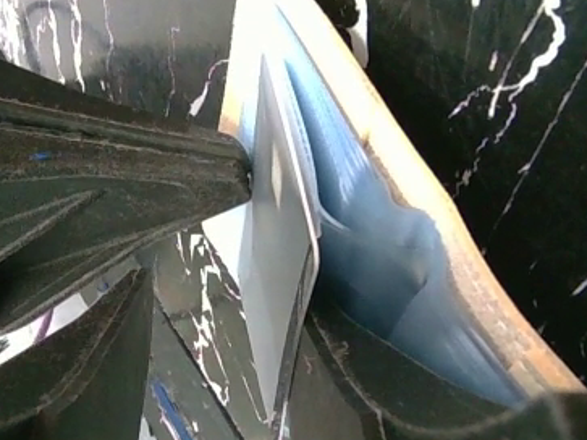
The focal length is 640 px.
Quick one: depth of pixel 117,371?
around 9.7 cm

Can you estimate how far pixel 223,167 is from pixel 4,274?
around 6.6 cm

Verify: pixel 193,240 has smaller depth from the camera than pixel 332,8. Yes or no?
no

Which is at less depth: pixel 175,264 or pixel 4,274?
pixel 4,274

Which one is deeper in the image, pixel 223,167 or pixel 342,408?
pixel 223,167

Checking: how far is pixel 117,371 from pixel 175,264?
around 15.9 cm

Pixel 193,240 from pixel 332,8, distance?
around 12.1 cm

